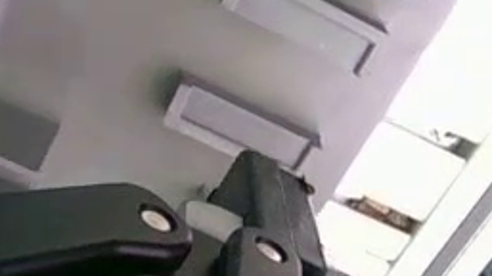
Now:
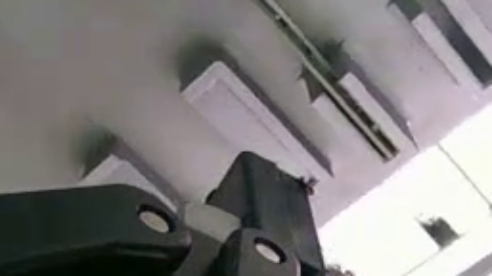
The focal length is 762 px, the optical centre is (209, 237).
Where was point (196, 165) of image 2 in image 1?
[261, 70]
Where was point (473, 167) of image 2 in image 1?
out of view
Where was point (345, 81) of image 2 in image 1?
out of view
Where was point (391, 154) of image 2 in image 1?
out of view
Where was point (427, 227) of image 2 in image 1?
out of view
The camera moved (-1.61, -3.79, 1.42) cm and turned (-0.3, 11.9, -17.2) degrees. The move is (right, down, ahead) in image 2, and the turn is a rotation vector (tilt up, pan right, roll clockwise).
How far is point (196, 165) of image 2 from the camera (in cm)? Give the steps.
Same point in image 1: (261, 70)
Lens distortion: small
With the camera's turn undone = (261, 70) rotated by (0.3, -11.9, 17.2) degrees = (152, 65)
Disparity in y = 65 − 165 = -100 px
Pixels from centre = 65 − 237 = -172 px
Depth = (focal length × move down − pixels from centre × move ahead) ÷ disparity = (762 × (-3.79) − (-172) × 1.42) ÷ (-100) = (-2887.98 − (-244.24)) ÷ (-100) = -2643.74 ÷ (-100) = 26.4 cm
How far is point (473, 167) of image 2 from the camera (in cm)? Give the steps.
Same point in image 1: out of view, so can't triangulate
Depth ≈ 27.1 cm
